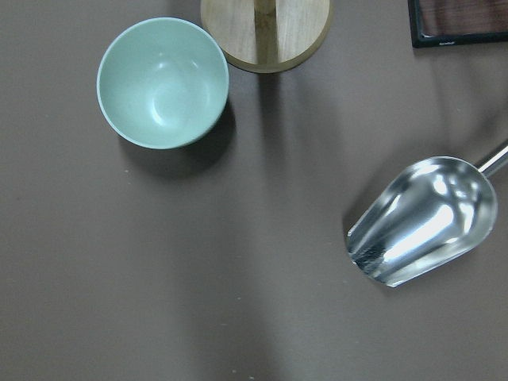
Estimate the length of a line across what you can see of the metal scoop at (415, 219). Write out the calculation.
Actual span ≈ 14.7 cm
Edges: (348, 252), (490, 184)
Span in the image = sqrt((490 - 348)^2 + (252 - 184)^2) = 157 px
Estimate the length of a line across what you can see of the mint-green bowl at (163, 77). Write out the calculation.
Actual span ≈ 13.2 cm
Edges: (97, 83), (228, 83)
Span in the image = 228 - 97 = 131 px
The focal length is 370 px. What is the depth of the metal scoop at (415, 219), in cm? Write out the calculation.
Distance from the camera = focal length * actual span / span in the image = 370 * 14.7 / 157 = 34.6 cm
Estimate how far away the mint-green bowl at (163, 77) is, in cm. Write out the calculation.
Distance from the camera = focal length * actual span / span in the image = 370 * 13.2 / 131 = 37.3 cm
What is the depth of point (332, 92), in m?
0.41
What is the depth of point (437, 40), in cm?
39.9
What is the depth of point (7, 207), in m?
0.42
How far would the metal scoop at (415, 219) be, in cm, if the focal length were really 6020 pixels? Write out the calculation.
Distance from the camera = focal length * actual span / span in the image = 6020 * 14.7 / 157 = 563.7 cm
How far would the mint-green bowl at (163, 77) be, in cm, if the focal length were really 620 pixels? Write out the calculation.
Distance from the camera = focal length * actual span / span in the image = 620 * 13.2 / 131 = 62.5 cm
